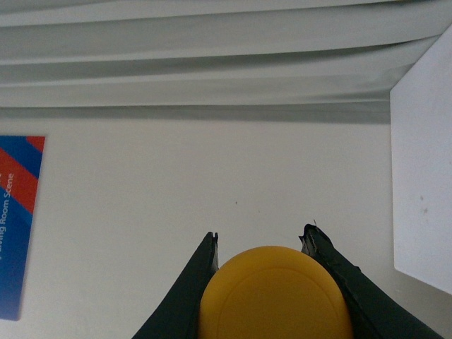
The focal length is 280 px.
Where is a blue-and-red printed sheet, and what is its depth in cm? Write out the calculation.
Location: (18, 227)
Opposite edges: (22, 136), (22, 291)
Size in pixels = 291 - 136 = 155 px
Physical size: about 48.8 cm
Distance from the camera = focal length * physical size / size in pixels = 280 * 48.8 / 155 = 88.2 cm
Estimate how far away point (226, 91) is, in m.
0.721
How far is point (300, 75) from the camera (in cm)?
63.4
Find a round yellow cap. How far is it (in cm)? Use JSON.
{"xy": [275, 296], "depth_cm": 6.4}
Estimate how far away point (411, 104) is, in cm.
63.3
